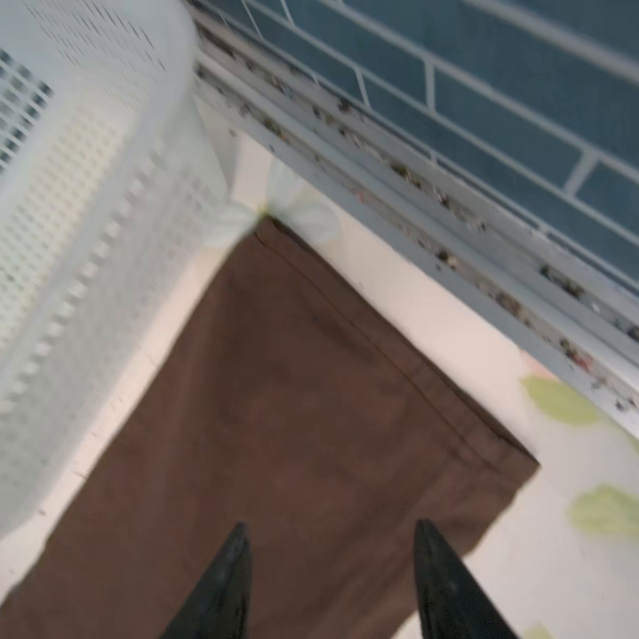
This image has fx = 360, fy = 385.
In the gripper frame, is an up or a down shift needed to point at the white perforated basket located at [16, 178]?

up

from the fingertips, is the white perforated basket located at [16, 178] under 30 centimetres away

no

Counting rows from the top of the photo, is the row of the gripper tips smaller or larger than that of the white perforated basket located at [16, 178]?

larger

